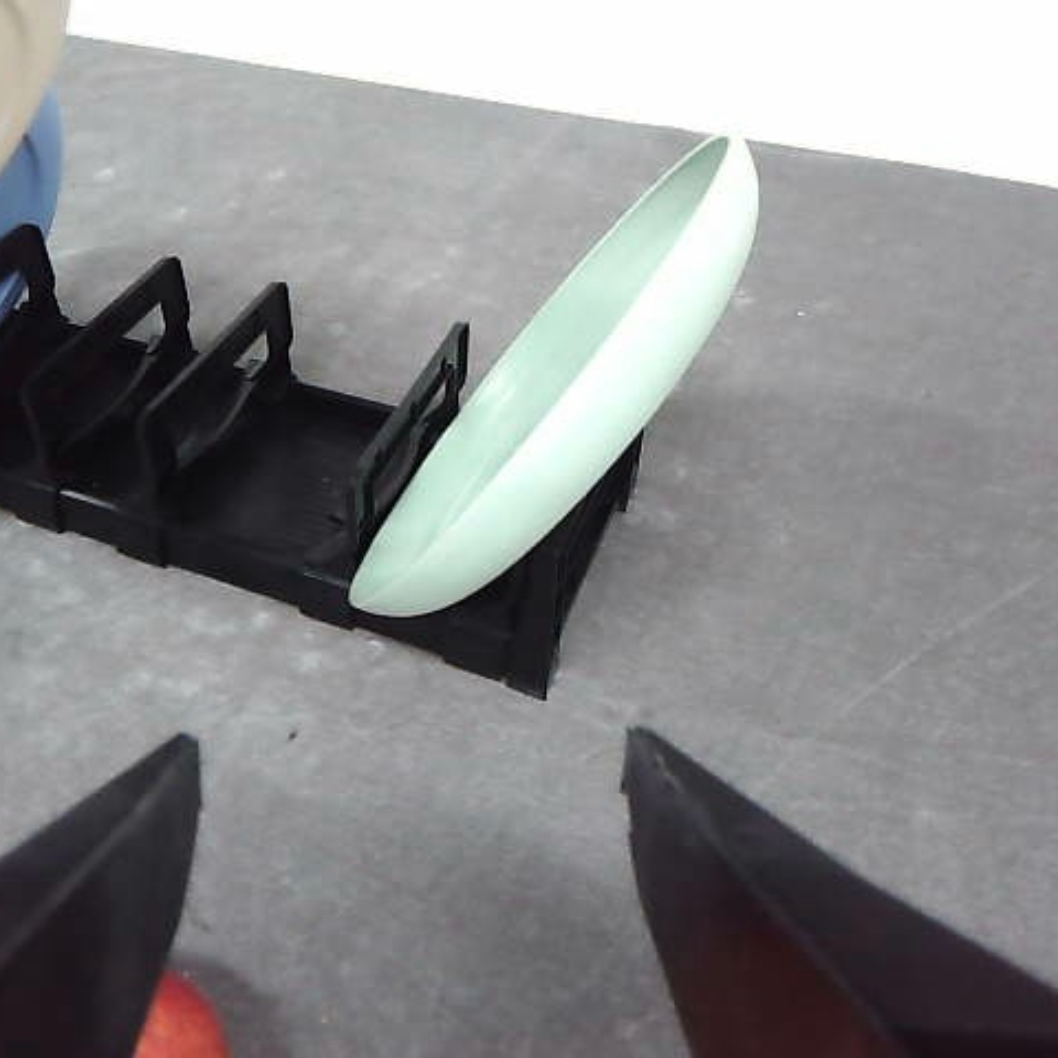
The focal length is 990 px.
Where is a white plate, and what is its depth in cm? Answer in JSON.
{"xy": [576, 386], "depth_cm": 24.9}
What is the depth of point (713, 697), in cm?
36.3
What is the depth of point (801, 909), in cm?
8.3
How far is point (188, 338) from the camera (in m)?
0.482
